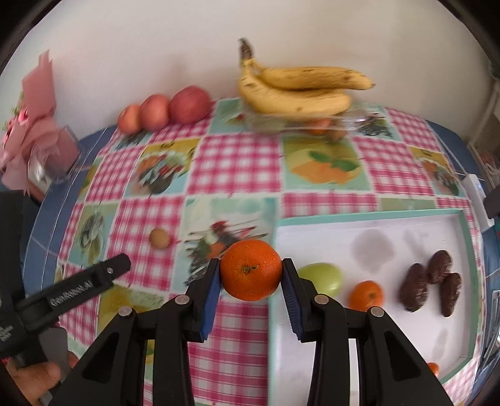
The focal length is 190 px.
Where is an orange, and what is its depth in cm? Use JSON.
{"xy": [250, 265], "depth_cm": 10.3}
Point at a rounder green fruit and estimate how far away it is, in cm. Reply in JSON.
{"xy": [325, 276], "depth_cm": 14.3}
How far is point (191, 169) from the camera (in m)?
0.260
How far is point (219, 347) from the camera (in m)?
0.157
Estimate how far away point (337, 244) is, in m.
0.186
